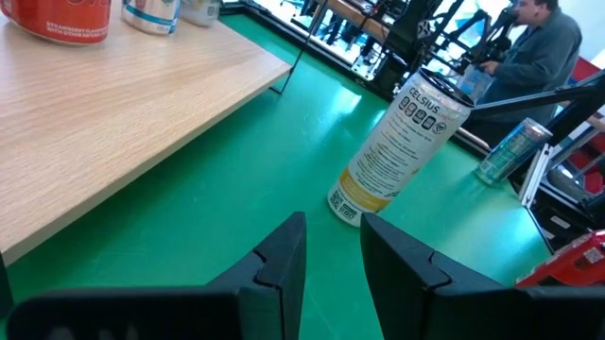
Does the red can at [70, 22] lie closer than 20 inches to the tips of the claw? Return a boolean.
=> true
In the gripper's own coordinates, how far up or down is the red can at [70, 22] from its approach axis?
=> 3.3 inches up
